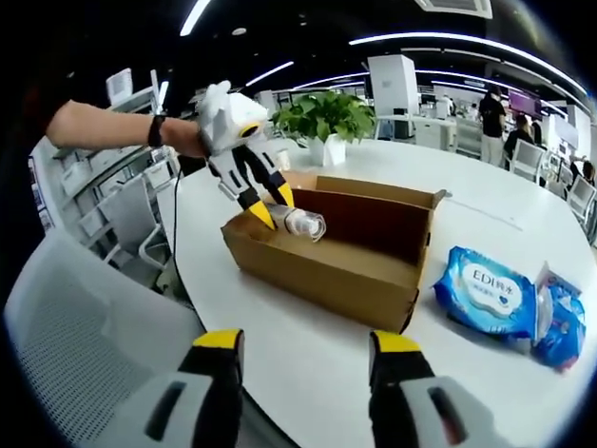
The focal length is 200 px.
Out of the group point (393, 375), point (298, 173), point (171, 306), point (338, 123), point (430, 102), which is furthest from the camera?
point (430, 102)

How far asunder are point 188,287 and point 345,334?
0.964ft

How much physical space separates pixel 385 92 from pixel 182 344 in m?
5.829

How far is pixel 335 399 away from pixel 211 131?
1.035 feet

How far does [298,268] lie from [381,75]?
228.19 inches

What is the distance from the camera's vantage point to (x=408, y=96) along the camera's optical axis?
146.64 inches

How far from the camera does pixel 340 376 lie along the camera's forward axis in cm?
16.6

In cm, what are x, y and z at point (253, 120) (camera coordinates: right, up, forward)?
(-5.0, 11.4, 19.5)

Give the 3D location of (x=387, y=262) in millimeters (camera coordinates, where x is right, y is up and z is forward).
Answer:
(139, -60, 288)

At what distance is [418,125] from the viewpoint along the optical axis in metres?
2.382

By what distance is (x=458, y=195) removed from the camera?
420 mm

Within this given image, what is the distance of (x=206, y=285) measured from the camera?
326 mm

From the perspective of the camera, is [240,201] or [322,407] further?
[240,201]

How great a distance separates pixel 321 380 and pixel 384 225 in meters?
0.240

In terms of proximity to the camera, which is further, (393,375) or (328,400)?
(328,400)

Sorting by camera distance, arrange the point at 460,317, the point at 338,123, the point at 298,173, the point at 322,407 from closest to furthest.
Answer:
the point at 322,407 < the point at 460,317 < the point at 298,173 < the point at 338,123

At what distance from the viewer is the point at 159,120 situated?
21.7 centimetres

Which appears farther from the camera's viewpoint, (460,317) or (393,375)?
(460,317)

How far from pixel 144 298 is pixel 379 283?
0.290m

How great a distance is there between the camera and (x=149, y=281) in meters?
0.890

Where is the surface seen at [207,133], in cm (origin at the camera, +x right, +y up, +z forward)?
(-10.3, 10.3, 19.4)

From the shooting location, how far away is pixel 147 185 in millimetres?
1657

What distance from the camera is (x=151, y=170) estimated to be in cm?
163.3
